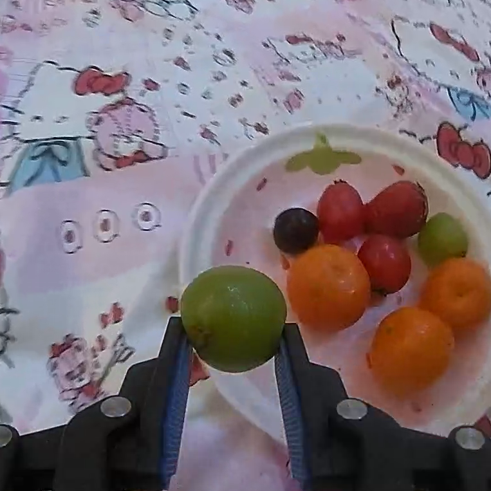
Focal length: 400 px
Prompt: Hey, how wide's the round green fruit seen at 234,309, in cm? Tell me briefly.
Response: roughly 3.0cm

Prompt: ok so the red tomato seen at 384,257 and the round green fruit seen at 234,309, which one is further away from the camera in this shot
Answer in a sentence.
Response: The red tomato is further.

